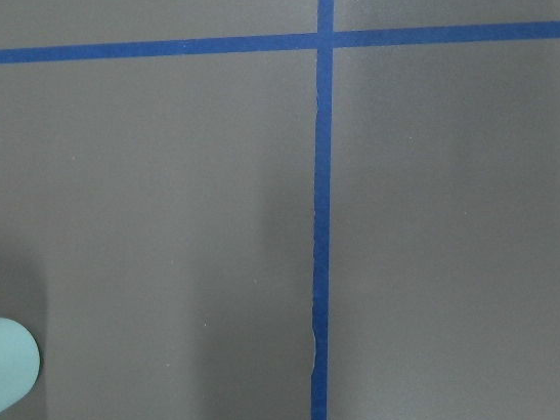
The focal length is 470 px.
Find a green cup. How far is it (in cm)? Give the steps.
Pixel: (5, 366)
Opposite edges: (15, 322), (15, 404)
Size in pixels = 404 - 322 = 82 px
Actual size: about 5.2 cm
Distance = focal length * actual size / size in pixels = 470 * 5.2 / 82 = 29.8 cm
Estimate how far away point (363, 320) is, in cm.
29.1
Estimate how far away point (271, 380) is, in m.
0.298
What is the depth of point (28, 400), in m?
0.318
